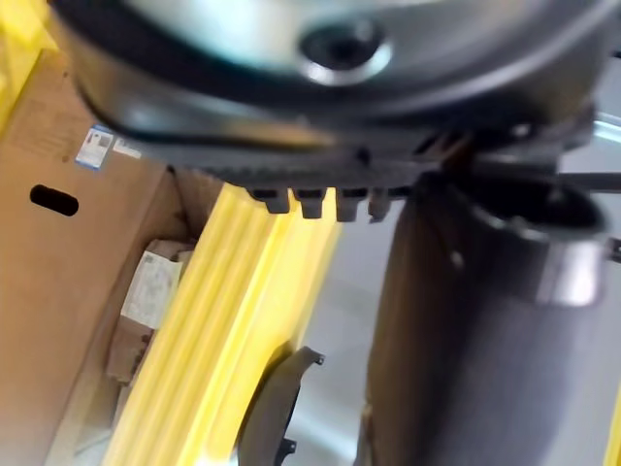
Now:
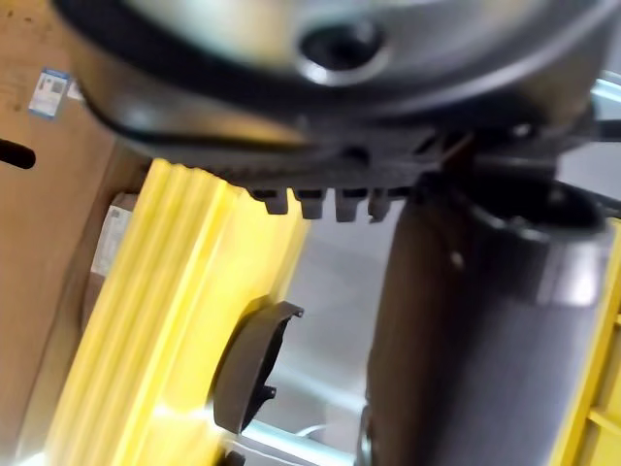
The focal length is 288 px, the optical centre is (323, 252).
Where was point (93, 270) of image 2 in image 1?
[123, 313]
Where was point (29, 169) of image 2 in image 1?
[72, 216]
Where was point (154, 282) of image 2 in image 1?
[205, 341]
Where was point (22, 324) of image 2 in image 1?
[51, 365]
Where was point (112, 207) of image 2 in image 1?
[146, 252]
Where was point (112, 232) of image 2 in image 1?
[144, 277]
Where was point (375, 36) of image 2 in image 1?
on the gripper
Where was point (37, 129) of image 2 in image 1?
[82, 179]
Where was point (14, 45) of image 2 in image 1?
[64, 102]
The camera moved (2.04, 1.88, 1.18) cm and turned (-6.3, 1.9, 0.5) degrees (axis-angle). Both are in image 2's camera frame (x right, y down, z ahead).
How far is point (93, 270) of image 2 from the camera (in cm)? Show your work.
Same point in image 1: (123, 313)
Lens distortion: small
With the camera's turn undone = (123, 313) rotated by (6.3, -1.9, -0.5) degrees = (113, 283)
Shift in x = 113 - 93 = 20 px
Pixels from centre = 113 - 323 = -210 px
Depth = (focal length * move right - pixels from centre * move ahead) / shift = (288 * 2.04 - (-210) * 1.18) / 20 = (587.52 - (-247.8)) / 20 = 835.32 / 20 = 41.8 cm
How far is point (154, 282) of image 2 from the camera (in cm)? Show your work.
Same point in image 1: (205, 341)
Lens distortion: small
With the camera's turn undone = (205, 341) rotated by (6.3, -1.9, -0.5) degrees = (198, 309)
Shift in x = 198 - 154 = 44 px
Pixels from centre = 198 - 323 = -125 px
Depth = (focal length * move right - pixels from centre * move ahead) / shift = (288 * 2.04 - (-125) * 1.18) / 44 = (587.52 - (-147.5)) / 44 = 735.02 / 44 = 16.7 cm
